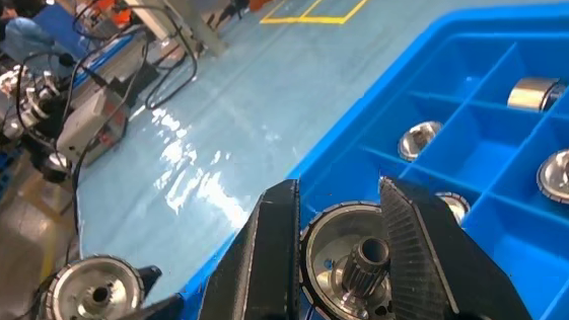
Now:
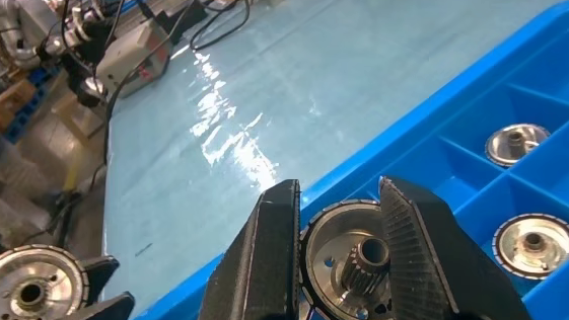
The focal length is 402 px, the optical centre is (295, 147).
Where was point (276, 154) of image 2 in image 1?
[237, 187]
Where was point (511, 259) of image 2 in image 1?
hidden
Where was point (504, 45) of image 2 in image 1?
[397, 60]
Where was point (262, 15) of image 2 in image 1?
[209, 66]
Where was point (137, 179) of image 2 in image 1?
[109, 240]
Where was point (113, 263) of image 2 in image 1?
moved
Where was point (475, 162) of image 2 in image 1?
[388, 161]
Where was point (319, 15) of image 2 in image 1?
[260, 58]
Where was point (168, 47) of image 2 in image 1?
[125, 110]
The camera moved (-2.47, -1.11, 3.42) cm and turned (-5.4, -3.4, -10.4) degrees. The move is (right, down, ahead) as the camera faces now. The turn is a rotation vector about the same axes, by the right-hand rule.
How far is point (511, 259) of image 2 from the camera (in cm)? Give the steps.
Match in image 1: hidden, so can't triangulate
Estimated depth ≈ 18.0 cm
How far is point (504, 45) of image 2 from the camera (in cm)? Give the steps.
Match in image 1: (397, 60)
Lens distortion: small
Without the rotation = (397, 60) rotated by (5.4, 3.4, 10.4) degrees = (444, 41)
Disparity in x = 444 − 504 = -60 px
Pixels from centre = 444 − 295 = 149 px
Depth = (focal length × move right − pixels from centre × move ahead) / disparity = (402 × (-2.47) − 149 × 3.42) / (-60) = (-992.94 − 509.58) / (-60) = -1502.52 / (-60) = 25.0 cm
